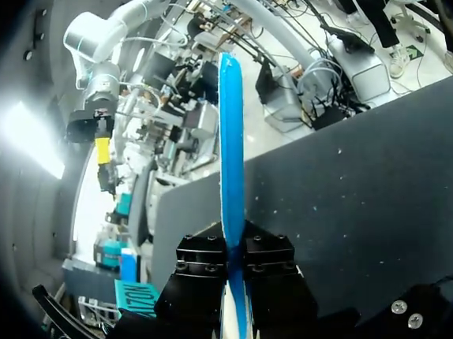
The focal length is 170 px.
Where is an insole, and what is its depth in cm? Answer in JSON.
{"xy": [231, 150], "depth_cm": 7.8}
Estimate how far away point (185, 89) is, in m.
2.084
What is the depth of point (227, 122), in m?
0.076
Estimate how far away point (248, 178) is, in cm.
25.6
